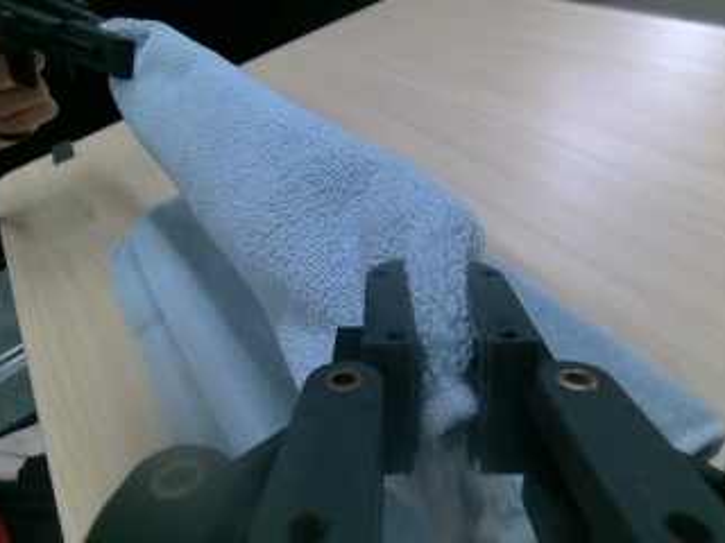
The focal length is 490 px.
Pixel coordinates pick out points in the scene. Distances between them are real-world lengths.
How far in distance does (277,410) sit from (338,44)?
18.82 inches

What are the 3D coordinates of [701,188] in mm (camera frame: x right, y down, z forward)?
(207, -51, 289)

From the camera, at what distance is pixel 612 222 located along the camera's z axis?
286 mm

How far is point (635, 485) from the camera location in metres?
0.05

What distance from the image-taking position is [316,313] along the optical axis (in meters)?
0.15

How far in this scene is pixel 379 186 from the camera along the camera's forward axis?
6.38 inches

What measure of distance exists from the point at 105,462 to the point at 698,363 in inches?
11.47

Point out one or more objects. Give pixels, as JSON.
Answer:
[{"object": "towel", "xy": [295, 204]}]

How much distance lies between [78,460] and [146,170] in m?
0.28

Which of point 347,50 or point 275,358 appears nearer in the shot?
point 275,358

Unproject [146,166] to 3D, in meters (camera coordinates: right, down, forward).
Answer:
(-0.202, -0.099, 0.471)

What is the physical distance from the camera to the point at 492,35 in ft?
1.67

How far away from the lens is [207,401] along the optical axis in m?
0.26

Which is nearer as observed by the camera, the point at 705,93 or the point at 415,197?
the point at 415,197

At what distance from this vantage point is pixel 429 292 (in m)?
0.10

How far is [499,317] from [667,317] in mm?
198

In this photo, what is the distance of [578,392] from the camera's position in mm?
65

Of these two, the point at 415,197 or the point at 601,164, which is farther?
the point at 601,164
